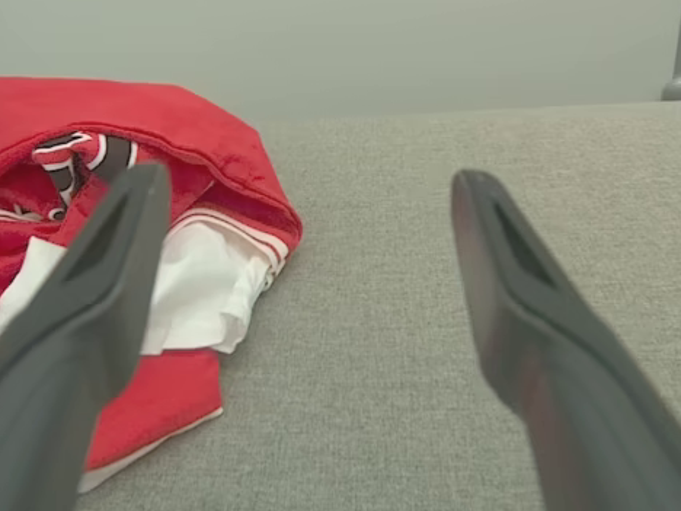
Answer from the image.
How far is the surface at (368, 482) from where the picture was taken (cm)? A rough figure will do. about 27 cm
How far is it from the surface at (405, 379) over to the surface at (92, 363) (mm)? about 234 mm
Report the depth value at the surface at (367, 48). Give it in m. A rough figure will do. about 0.84 m
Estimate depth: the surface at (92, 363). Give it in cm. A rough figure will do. about 8 cm
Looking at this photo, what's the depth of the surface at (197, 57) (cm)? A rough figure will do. about 86 cm
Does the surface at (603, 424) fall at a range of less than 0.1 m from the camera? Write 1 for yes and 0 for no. 1
